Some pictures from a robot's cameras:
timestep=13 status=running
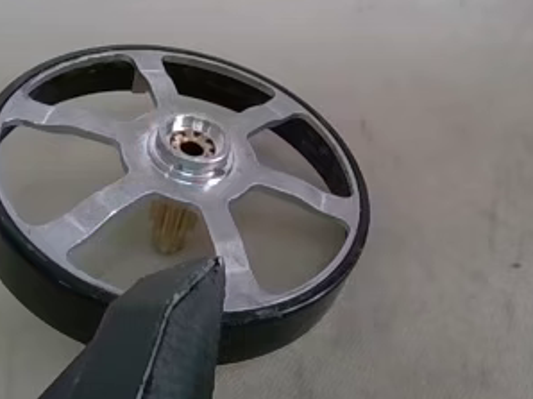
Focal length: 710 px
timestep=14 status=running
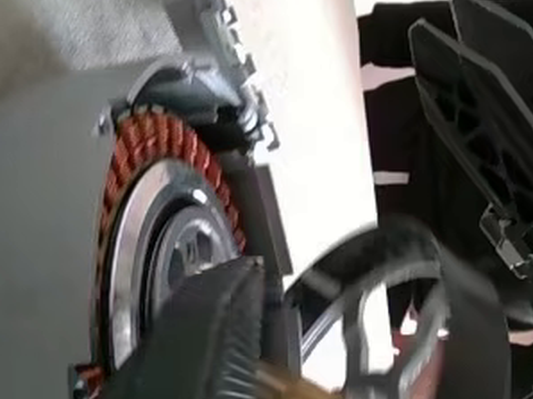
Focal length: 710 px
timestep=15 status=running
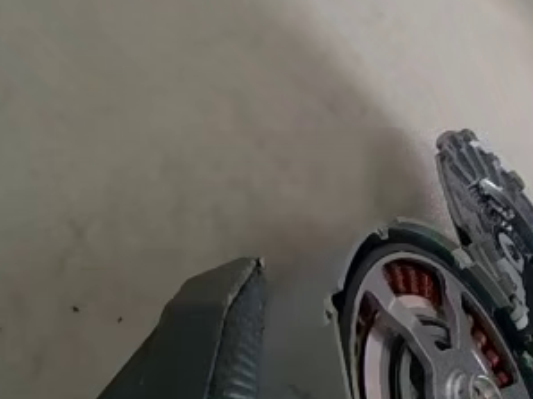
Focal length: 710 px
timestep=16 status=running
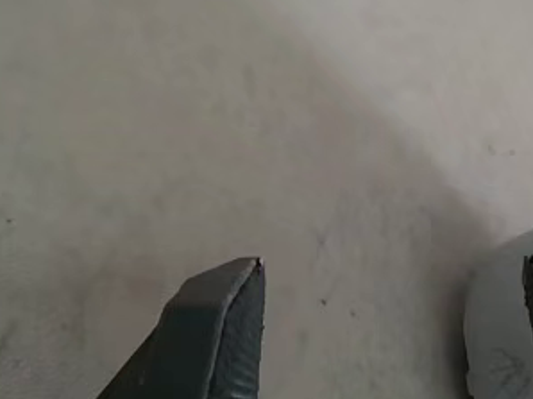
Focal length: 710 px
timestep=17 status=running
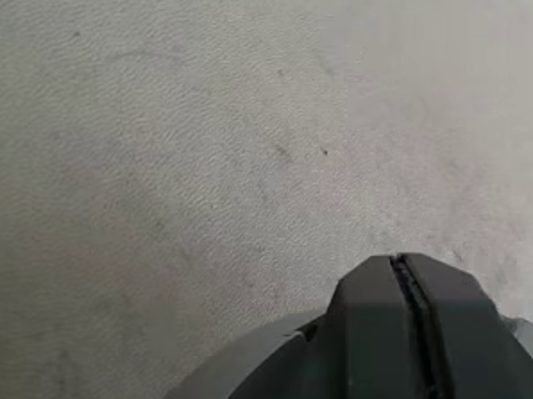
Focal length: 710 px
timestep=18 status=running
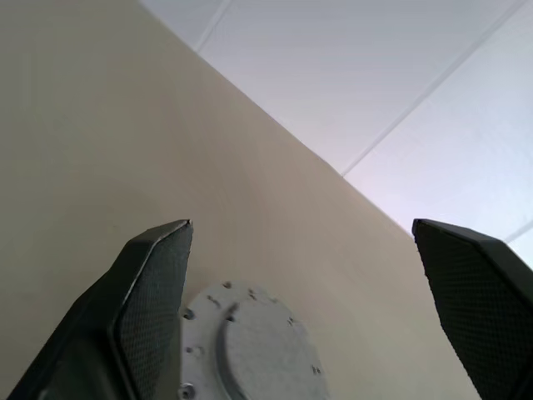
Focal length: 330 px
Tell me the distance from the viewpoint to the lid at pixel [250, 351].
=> Approximately 15.5 centimetres.
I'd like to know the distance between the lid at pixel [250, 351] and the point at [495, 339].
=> About 11.1 centimetres, straight-line.
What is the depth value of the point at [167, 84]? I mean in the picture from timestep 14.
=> Looks like 12.5 centimetres.
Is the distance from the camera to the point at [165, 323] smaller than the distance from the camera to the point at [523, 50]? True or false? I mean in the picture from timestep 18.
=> true
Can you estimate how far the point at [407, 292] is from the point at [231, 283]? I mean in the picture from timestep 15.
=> Just about 8.4 centimetres.
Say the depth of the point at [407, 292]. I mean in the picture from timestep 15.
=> The depth is 17.2 centimetres.
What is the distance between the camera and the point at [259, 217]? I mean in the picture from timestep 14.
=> It's roughly 15.8 centimetres from the lens.
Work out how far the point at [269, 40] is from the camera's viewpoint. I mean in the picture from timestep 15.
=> Roughly 22.6 centimetres.
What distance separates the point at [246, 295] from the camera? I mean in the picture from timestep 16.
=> Depth: 10.1 centimetres.
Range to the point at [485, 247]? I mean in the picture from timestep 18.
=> Looks like 6.9 centimetres.
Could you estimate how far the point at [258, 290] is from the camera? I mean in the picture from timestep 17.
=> I'd estimate 14.6 centimetres.
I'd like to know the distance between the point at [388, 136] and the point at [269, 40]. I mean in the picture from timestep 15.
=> approx 6.0 centimetres
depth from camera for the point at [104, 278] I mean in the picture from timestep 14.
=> I'd estimate 8.8 centimetres.
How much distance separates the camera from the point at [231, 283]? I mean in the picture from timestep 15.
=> Roughly 9.8 centimetres.
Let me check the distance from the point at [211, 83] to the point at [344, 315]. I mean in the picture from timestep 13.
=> About 6.6 centimetres apart.
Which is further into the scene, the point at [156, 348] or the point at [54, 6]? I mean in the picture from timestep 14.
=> The point at [54, 6] is further away.
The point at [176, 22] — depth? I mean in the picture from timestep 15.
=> Its depth is about 19.2 centimetres.
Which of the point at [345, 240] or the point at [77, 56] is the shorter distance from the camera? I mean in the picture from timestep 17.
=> The point at [77, 56] is closer to the camera.
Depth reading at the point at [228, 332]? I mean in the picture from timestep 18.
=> The point at [228, 332] sits about 15.4 centimetres away.
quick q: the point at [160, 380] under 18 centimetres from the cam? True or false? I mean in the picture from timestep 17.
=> true
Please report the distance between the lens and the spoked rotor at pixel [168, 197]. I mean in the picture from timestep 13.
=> Approximately 13.9 centimetres.
